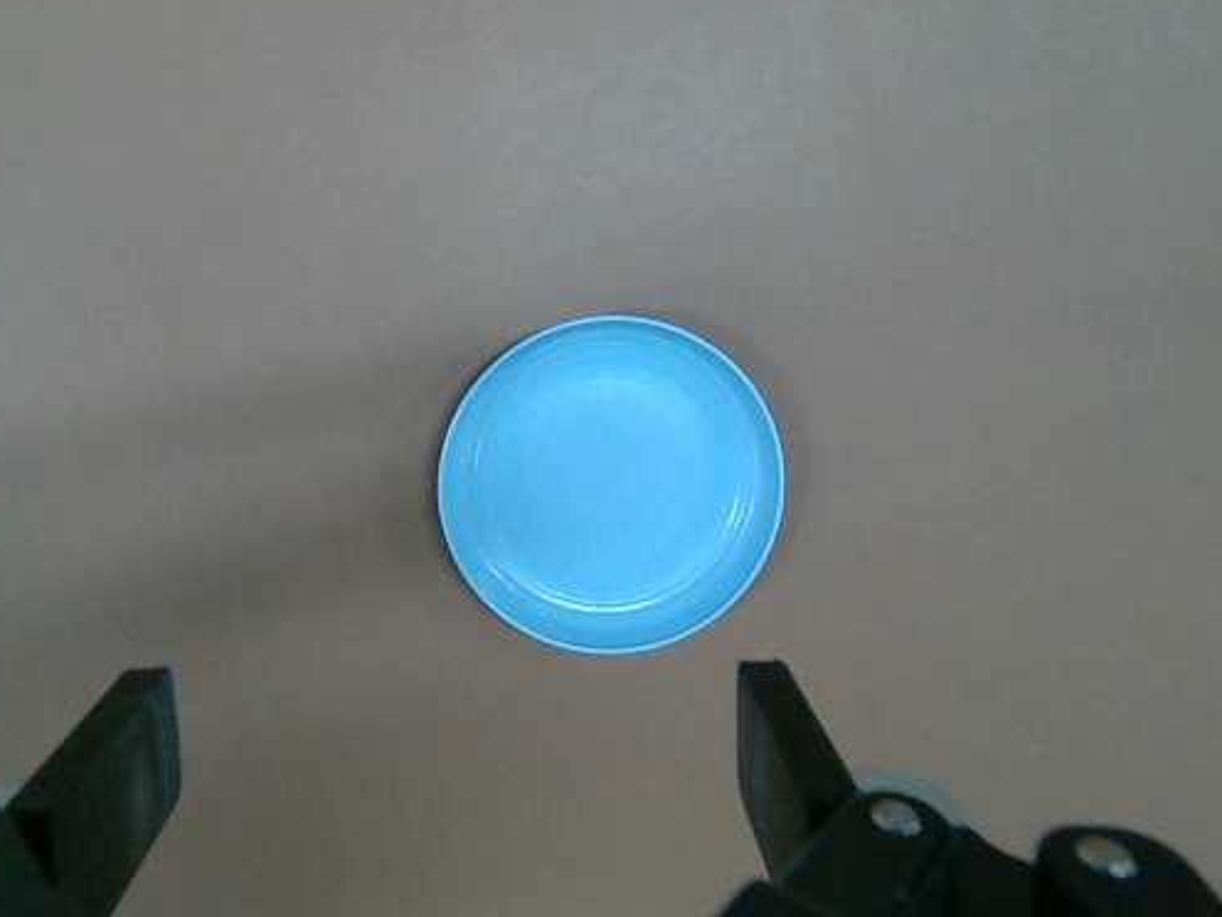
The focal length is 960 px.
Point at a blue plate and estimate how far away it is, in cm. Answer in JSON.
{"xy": [612, 467], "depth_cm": 56.0}
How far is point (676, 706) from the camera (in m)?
0.58
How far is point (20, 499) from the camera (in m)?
0.56
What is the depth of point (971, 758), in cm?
58.4
